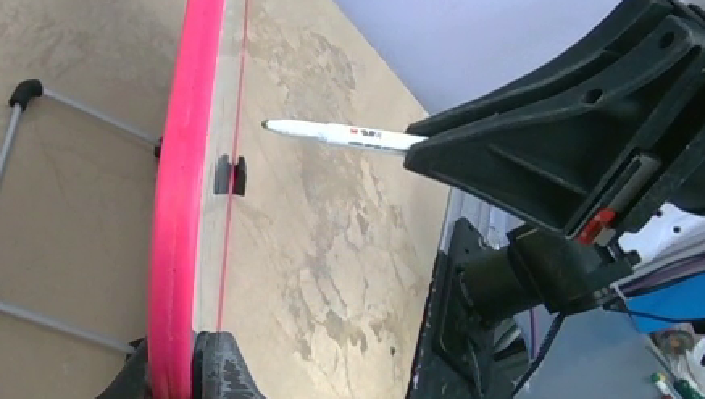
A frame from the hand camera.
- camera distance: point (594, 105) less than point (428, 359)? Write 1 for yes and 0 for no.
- 1
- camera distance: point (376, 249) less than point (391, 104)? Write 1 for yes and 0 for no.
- 1
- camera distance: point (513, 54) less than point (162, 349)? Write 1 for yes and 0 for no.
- 0
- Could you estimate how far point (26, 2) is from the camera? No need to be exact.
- about 43 cm
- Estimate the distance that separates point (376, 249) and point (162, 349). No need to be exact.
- about 53 cm
